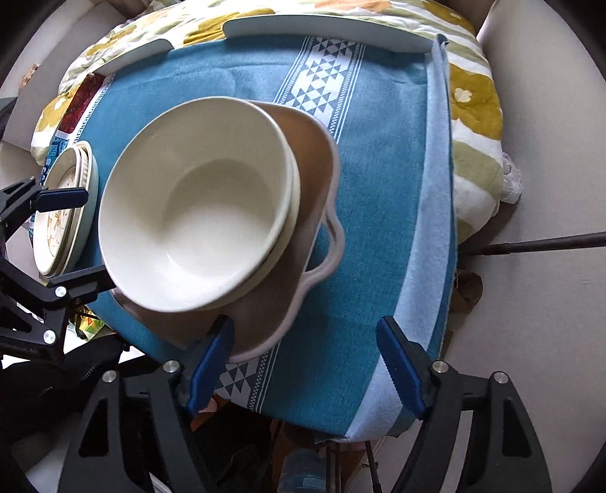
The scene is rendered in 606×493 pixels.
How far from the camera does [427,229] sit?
0.143m

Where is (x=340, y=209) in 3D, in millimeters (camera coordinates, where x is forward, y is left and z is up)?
(168, -27, 37)

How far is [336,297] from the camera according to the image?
16.4 cm

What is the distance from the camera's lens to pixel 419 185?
16.3 centimetres

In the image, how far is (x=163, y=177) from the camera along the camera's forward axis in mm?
127

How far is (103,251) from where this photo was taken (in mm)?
89

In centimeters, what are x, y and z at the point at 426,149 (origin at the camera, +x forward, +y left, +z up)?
(15.9, -10.2, 9.1)

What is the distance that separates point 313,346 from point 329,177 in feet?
0.383

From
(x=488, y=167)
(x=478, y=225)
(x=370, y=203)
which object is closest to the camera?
(x=370, y=203)

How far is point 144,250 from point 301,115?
122 mm

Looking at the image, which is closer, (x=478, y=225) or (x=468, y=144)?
(x=468, y=144)

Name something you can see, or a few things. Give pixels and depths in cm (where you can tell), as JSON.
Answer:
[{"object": "brown plate", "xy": [303, 152], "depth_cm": 11.8}, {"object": "bowls", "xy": [193, 205], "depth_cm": 13.8}, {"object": "flower-patterned quilt", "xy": [474, 102], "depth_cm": 31.9}, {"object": "stacked cream plates", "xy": [64, 212]}]

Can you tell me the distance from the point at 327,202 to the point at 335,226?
0.012 m

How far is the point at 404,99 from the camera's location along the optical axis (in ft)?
0.551

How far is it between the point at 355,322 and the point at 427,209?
9.6 cm

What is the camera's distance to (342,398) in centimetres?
15.6

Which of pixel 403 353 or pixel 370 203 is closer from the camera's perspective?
pixel 403 353

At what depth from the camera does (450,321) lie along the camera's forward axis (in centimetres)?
61.7
